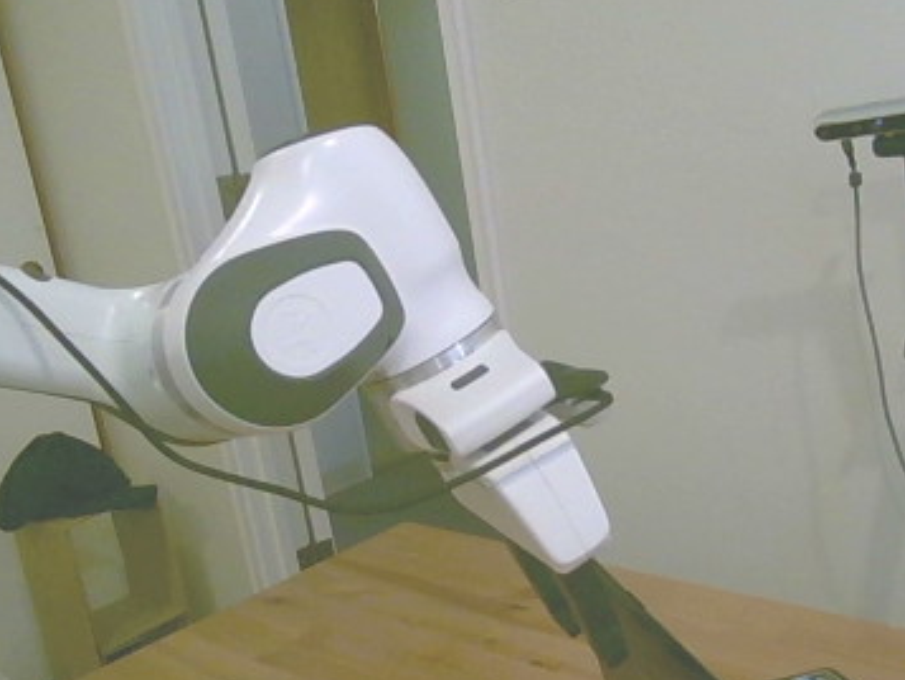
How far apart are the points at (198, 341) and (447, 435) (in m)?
0.127
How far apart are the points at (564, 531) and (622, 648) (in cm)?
12.3
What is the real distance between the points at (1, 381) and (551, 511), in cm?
28.9
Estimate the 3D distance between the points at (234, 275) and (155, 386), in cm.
9.1
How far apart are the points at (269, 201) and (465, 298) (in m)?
0.115
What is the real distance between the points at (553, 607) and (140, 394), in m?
0.294
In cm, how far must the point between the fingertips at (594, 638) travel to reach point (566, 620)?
3.6
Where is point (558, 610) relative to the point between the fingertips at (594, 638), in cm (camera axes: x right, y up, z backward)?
-2.3, 1.3, -2.8
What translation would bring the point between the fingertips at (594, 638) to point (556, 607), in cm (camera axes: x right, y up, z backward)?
-2.5, 1.4, -2.7
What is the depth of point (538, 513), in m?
0.514
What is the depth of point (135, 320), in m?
0.543
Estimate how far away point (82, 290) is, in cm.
54.1
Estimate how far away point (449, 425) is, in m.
0.510
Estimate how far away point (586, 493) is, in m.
0.523
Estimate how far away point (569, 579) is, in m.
0.573
